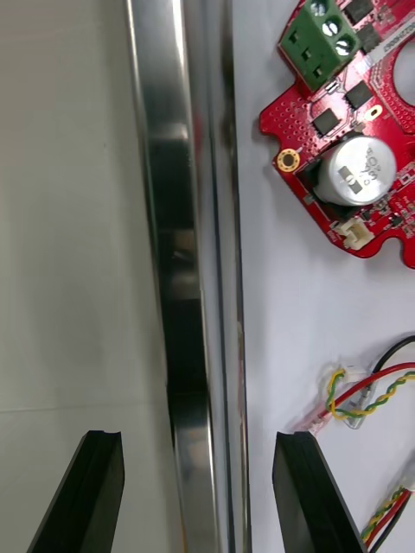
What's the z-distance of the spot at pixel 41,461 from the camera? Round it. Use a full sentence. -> The depth of the spot at pixel 41,461 is 5 in.
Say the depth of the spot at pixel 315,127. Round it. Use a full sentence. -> The estimated depth of the spot at pixel 315,127 from the camera is 4 in.
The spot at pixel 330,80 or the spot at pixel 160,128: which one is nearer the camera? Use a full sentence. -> Depth-wise, of the spot at pixel 330,80 and the spot at pixel 160,128, the nearer is the spot at pixel 160,128.
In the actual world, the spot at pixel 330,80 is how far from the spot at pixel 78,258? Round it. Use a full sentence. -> The Euclidean distance from the spot at pixel 330,80 to the spot at pixel 78,258 measures 3 in.
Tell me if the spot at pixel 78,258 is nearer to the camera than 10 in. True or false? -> true
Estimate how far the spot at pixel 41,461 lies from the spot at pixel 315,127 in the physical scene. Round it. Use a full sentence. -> In the real scene, the spot at pixel 315,127 and the spot at pixel 41,461 are separated by 6 in, point to point.
